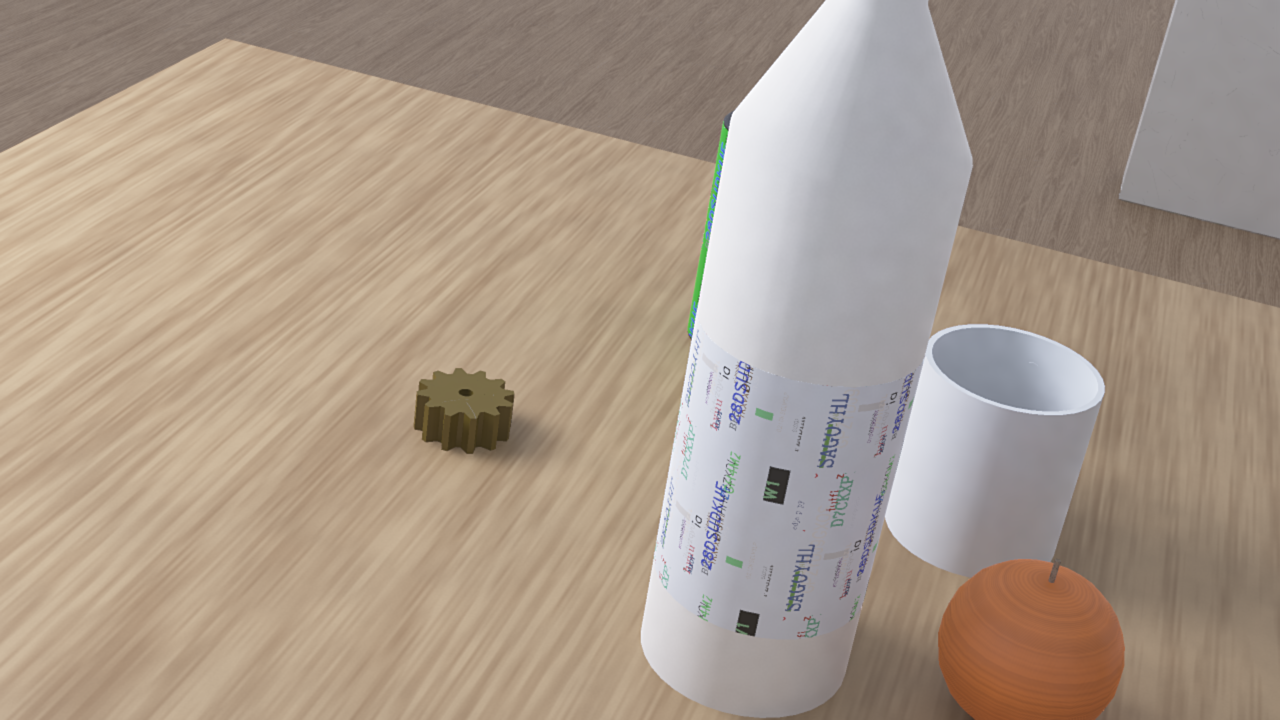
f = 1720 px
open gripper how much for the gear? Reply in plain English.
I'd estimate 4.7 cm.

Estimate, in the real 3D scene, the distance from the gear at (463, 410) to the mug at (991, 453). Reply in plain English.
My estimate is 25.0 cm.

Estimate the camera's range to the gear. Reply in plain English.
That's 82.9 cm.

